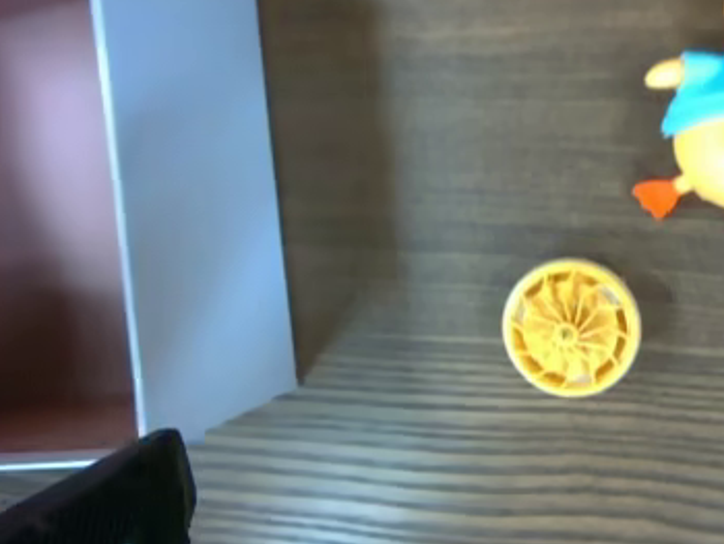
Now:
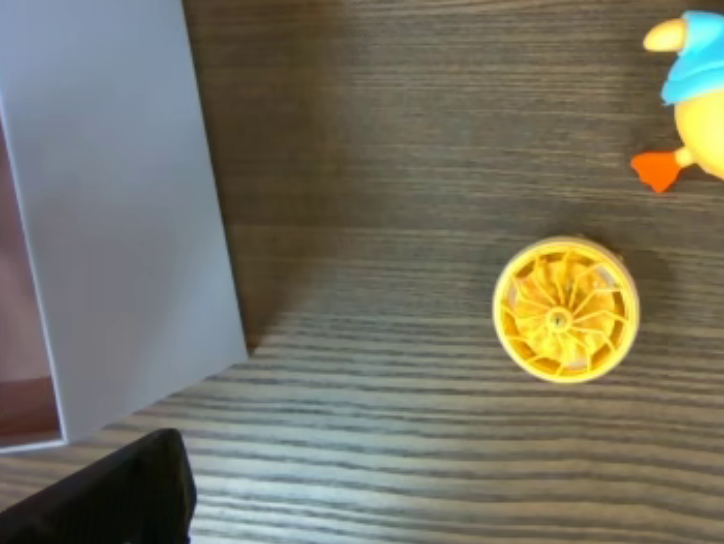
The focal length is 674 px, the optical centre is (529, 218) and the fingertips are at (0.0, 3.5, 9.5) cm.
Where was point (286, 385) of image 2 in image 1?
[320, 402]
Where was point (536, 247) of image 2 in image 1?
[544, 267]
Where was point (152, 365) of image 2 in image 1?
[212, 369]
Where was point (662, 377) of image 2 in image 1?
[662, 394]
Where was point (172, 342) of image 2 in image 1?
[229, 349]
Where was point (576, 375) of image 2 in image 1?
[580, 389]
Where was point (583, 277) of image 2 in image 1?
[587, 296]
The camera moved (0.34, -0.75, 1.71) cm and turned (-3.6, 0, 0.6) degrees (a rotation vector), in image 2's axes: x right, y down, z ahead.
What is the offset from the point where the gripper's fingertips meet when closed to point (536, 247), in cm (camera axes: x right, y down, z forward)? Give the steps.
Match in image 1: (544, 267)
Lens distortion: small
Corrected for the turn = (544, 267) rotated by (3.6, 0, -0.6) degrees = (544, 224)
Parallax in y = 224 - 247 = -23 px
Pixels from centre = 224 - 218 = 6 px
Depth = (focal length · move down - pixels from centre · move ahead) / parallax = (674 · (-0.75) - 6 · 1.71) / (-23) = (-505.5 - 10.26) / (-23) = -515.76 / (-23) = 22.4 cm
Right of the camera = (x - centre x) · depth / focal length = (536 - 529) · 22.4 / 674 = 0.2 cm
Down from the camera = (y - centre y) · depth / focal length = (247 - 218) · 22.4 / 674 = 1.0 cm
Offset = (right, down, depth) - fingertips = (0.2, 1.0, 22.4) - (0.0, 3.5, 9.5) = (0.2, -2.5, 12.9) cm
Between the fingers? no
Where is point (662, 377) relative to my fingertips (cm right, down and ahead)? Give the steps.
Match in image 1: (662, 394)
Lens distortion: small
Corrected for the turn = (662, 394) rotated by (3.6, 0, -0.6) degrees = (662, 348)
Parallax in y = 348 - 377 = -29 px
Pixels from centre = 348 - 218 = 130 px
Depth = (focal length · move down - pixels from centre · move ahead) / parallax = (674 · (-0.75) - 130 · 1.71) / (-29) = (-505.5 - 222.3) / (-29) = -727.8 / (-29) = 25.1 cm
Right of the camera = (x - centre x) · depth / focal length = (662 - 529) · 25.1 / 674 = 5.0 cm
Down from the camera = (y - centre y) · depth / focal length = (377 - 218) · 25.1 / 674 = 5.9 cm
Offset = (right, down, depth) - fingertips = (5.0, 5.9, 25.1) - (0.0, 3.5, 9.5) = (5.0, 2.4, 15.6) cm
Between the fingers? no
